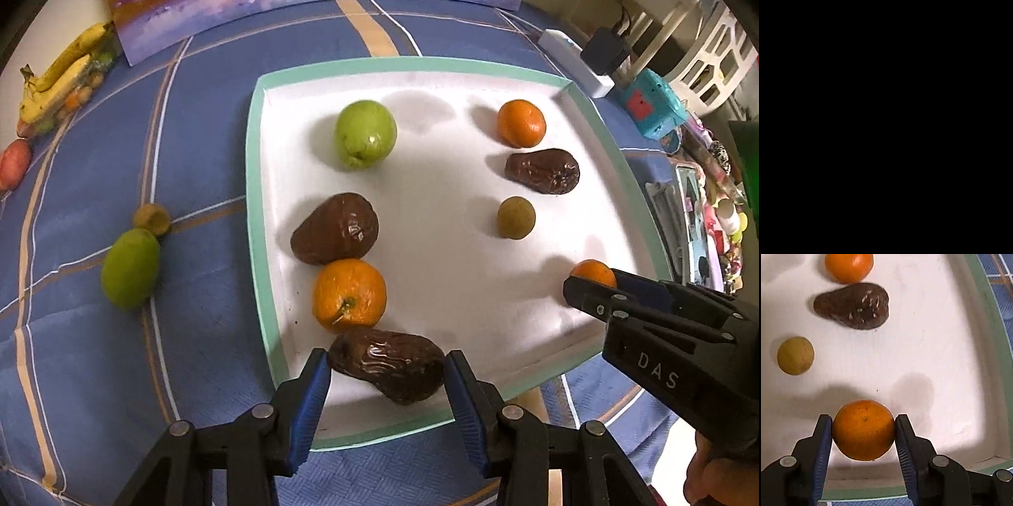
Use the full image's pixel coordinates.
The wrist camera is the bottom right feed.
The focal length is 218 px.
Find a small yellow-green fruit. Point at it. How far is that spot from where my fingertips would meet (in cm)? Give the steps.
Where the fingertips would meet: pixel (862, 424), depth ≈ 12.9 cm
Small yellow-green fruit: pixel (795, 355), depth ≈ 13.8 cm
Ahead = object depth - fingertip depth = 13.8 - 12.9 = 0.9 cm
Right of the fingertips ≈ -4.4 cm
Down from the fingertips ≈ -4.2 cm
Straight-line distance = sqrt(ahead^2 + right^2 + down^2) = sqrt(0.9^2 + (-4.4)^2 + (-4.2)^2) = 6.1 cm
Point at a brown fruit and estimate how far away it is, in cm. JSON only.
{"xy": [853, 306], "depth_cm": 13.9}
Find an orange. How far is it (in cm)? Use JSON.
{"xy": [849, 260], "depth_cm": 14.8}
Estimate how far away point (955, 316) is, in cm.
16.1
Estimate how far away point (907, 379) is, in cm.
15.1
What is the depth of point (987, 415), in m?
0.141
